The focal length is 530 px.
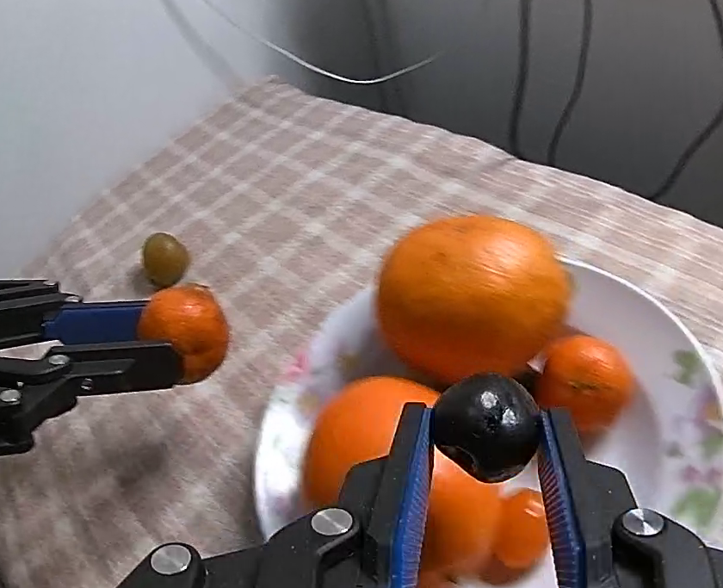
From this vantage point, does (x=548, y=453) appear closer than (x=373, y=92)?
Yes

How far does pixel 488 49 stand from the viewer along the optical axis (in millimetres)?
469

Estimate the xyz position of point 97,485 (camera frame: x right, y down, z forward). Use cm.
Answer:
(-14.6, 9.9, 24.6)

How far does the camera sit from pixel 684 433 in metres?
0.16

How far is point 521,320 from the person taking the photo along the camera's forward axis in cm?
16.7

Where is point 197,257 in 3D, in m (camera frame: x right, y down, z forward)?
(-0.114, -0.024, 0.355)

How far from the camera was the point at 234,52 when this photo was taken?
0.51m

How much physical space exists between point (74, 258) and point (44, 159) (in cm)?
11.3

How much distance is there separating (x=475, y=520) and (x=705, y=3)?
368mm

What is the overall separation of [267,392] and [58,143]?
349mm

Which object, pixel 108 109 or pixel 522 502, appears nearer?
pixel 522 502

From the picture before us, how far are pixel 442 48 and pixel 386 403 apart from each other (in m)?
0.47

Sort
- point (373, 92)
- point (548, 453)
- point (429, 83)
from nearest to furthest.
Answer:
1. point (548, 453)
2. point (429, 83)
3. point (373, 92)

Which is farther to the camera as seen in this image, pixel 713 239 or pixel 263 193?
pixel 263 193

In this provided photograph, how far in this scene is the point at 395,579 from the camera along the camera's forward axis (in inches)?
2.86

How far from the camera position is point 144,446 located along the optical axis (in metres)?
0.26

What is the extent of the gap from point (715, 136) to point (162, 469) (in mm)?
441

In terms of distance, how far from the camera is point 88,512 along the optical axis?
0.774 ft

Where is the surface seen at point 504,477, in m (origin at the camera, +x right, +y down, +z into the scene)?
(0.031, 0.041, 0.111)

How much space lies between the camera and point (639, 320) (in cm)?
19.5

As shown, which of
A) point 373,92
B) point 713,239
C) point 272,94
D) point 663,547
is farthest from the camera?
point 373,92

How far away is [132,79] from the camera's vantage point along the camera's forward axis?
45.2cm

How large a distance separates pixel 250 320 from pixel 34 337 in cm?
12.7
